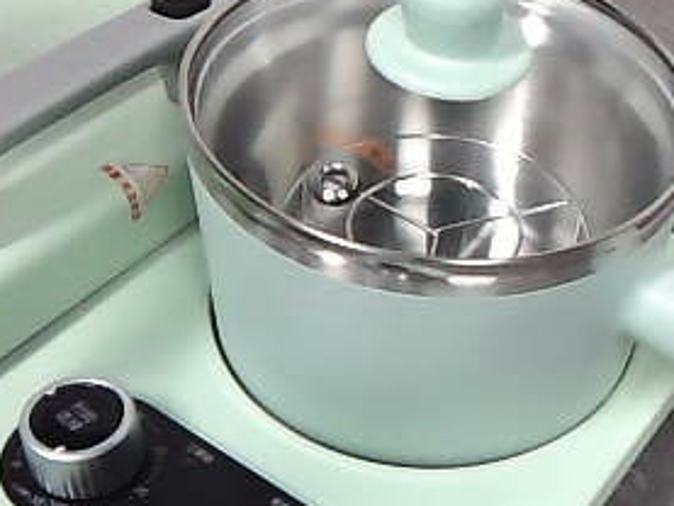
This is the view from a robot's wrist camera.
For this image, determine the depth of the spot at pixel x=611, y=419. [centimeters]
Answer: 36.3 cm
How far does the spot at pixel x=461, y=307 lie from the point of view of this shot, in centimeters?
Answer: 29.8 cm
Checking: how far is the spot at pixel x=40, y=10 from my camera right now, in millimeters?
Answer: 480 mm
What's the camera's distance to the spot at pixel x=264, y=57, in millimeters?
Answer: 381 mm
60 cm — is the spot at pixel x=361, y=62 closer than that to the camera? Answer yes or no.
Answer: yes
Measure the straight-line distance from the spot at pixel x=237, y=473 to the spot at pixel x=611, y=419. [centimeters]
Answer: 12.6 cm
